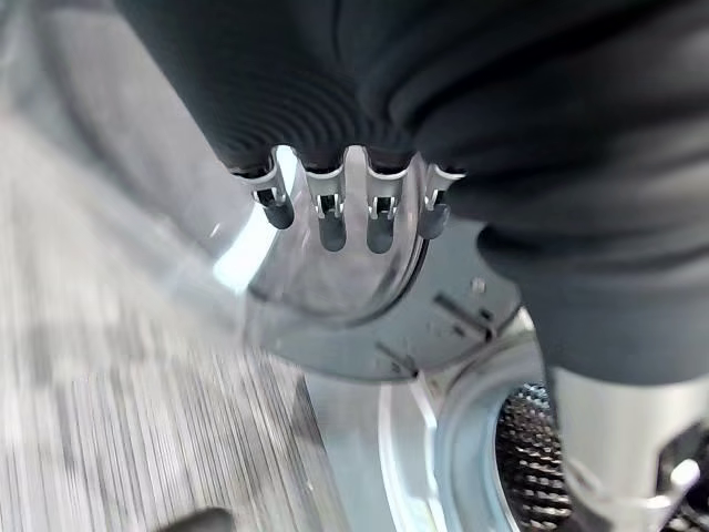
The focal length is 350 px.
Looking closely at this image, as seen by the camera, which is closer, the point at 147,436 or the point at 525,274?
the point at 525,274

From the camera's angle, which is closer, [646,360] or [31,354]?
[646,360]

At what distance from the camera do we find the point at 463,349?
1.014 feet

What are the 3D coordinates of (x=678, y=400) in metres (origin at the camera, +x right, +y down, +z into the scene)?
(0.071, 0.026, 0.078)

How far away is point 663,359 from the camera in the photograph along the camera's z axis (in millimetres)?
72

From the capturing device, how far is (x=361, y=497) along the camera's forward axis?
0.551 meters

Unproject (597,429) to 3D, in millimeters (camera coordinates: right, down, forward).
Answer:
(62, 37, 91)

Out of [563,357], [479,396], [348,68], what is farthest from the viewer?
[479,396]

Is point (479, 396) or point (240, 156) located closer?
point (240, 156)

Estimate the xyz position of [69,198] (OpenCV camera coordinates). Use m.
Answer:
(-0.454, -0.137, 0.540)

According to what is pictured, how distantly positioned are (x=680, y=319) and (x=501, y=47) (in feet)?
0.198

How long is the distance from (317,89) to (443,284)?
0.232m

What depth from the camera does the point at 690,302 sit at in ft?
0.211

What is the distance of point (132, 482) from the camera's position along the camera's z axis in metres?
0.452

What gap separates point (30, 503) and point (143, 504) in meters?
0.120

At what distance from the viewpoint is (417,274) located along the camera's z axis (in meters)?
0.305

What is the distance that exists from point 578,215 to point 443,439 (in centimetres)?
38.4

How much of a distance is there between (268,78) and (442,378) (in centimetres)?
33.7

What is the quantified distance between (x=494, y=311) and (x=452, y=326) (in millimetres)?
42

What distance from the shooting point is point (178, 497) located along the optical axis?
46.9 centimetres

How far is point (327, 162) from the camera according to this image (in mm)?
129

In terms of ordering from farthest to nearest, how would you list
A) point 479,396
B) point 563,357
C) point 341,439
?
point 341,439
point 479,396
point 563,357

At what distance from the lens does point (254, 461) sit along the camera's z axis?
0.527 m
